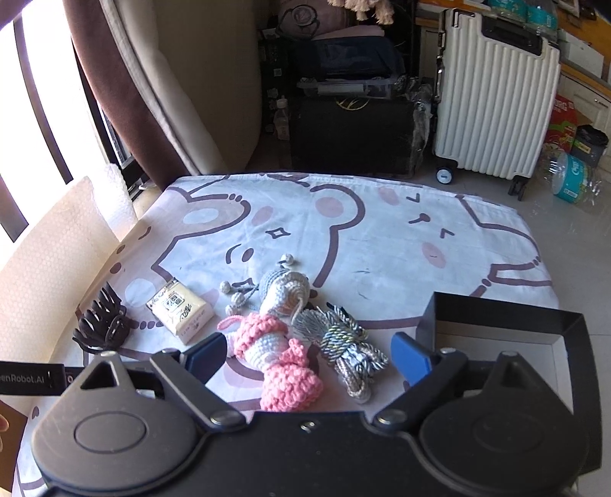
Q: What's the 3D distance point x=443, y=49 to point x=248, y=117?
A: ~60.3 centimetres
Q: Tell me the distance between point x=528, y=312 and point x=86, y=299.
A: ~60.4 centimetres
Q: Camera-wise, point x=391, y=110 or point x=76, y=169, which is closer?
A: point x=76, y=169
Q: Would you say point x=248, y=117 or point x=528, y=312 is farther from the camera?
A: point x=248, y=117
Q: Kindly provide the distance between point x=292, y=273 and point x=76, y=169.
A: ~51.5 centimetres
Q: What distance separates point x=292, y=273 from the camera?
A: ~29.3 centimetres
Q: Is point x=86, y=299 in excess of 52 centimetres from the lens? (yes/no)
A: no
